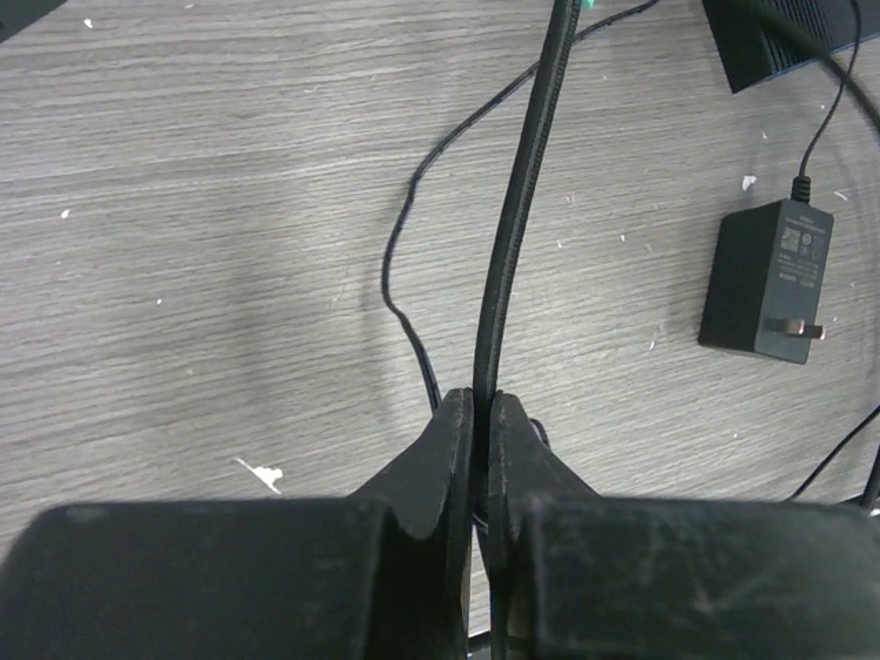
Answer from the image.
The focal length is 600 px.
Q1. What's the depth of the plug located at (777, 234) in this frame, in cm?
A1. 27.1 cm.

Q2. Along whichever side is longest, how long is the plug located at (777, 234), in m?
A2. 0.073 m.

